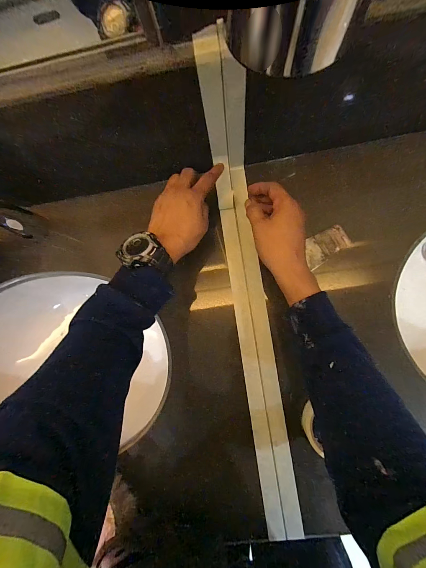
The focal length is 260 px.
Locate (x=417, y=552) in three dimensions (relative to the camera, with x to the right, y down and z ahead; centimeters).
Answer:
(15.8, 20.7, 19.8)

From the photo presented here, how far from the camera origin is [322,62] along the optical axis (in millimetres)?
194

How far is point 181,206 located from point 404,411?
0.358 meters

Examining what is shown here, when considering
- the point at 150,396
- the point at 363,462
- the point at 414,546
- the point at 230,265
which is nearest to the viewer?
the point at 414,546

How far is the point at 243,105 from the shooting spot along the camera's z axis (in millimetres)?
314

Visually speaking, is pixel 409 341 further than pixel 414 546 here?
Yes

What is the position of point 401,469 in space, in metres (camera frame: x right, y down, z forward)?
(0.192, 0.189, 0.261)

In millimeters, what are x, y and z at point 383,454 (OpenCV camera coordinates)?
(181, 182, 273)

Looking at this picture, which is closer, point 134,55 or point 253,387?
point 134,55

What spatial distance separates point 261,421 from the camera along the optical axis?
1.310ft

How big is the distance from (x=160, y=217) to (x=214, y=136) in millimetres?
136

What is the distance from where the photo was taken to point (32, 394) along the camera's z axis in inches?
9.12

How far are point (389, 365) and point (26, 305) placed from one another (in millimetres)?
741

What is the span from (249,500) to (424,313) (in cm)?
54.8

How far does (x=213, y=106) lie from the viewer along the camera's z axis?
31.0cm

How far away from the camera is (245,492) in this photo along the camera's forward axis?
1.270ft

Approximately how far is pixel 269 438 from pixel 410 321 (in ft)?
1.521

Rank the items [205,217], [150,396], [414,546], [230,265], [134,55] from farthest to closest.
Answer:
[150,396], [230,265], [205,217], [134,55], [414,546]

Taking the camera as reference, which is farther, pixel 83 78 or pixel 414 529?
pixel 83 78

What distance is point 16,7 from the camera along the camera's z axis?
576mm

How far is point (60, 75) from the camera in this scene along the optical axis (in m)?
0.257

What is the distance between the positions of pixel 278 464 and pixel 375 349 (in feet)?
0.777

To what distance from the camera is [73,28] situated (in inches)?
24.26
